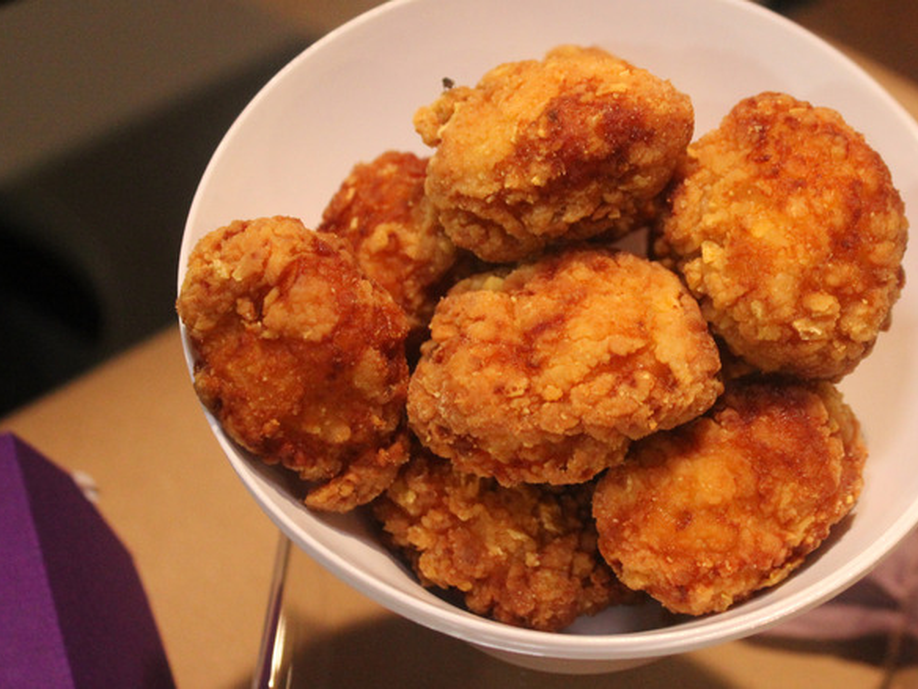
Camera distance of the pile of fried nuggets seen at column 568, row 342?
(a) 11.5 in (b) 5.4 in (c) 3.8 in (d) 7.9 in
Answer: (d) 7.9 in
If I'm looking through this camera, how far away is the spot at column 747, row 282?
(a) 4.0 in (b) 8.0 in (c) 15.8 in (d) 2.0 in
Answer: (b) 8.0 in
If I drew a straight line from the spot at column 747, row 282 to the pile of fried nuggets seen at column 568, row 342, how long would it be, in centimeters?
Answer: 2.6 cm.
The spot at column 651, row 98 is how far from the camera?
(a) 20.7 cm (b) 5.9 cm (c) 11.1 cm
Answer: (a) 20.7 cm
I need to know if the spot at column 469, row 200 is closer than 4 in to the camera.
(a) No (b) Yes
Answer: (a) No
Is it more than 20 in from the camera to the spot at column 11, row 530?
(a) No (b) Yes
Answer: (a) No
